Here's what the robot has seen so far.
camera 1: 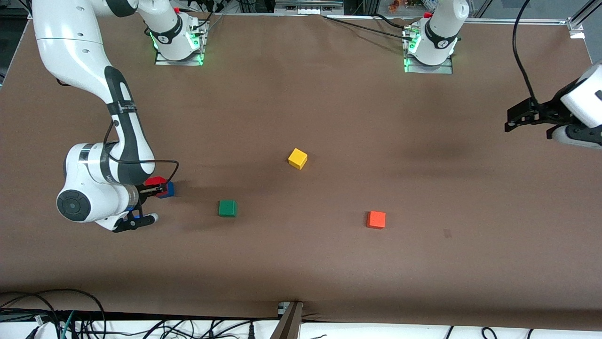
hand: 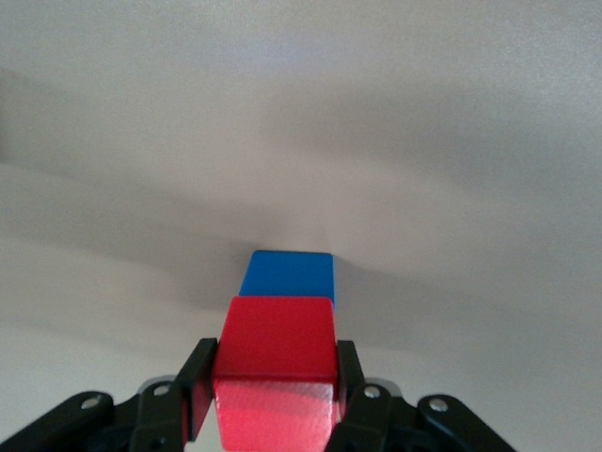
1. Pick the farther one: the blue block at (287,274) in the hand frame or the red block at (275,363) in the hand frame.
blue block
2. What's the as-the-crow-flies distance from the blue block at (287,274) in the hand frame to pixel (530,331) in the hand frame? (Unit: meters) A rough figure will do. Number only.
0.17
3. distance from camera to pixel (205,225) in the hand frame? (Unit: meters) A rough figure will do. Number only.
0.22
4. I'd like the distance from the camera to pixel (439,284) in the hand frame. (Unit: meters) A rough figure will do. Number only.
0.23
